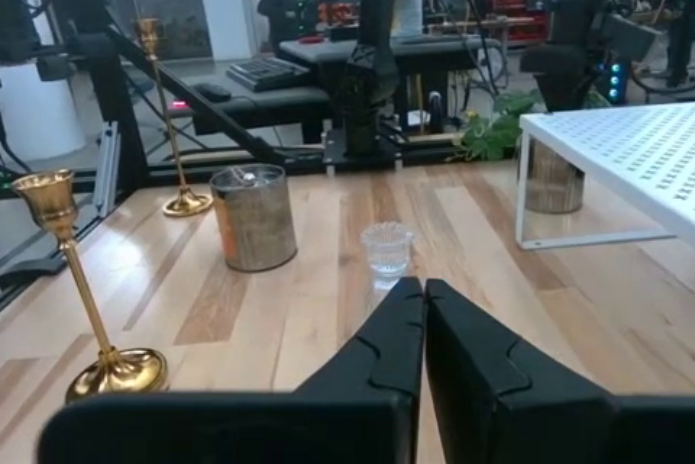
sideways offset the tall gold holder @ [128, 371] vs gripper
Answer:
Left 192 millimetres
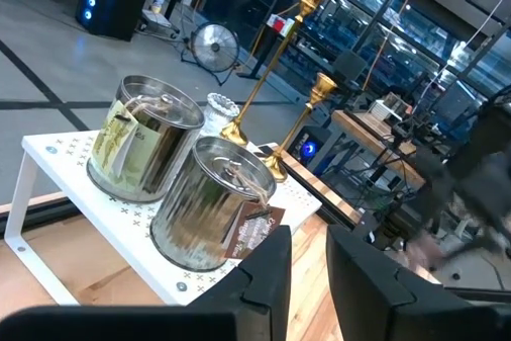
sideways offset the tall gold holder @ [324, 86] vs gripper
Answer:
Right 48 millimetres
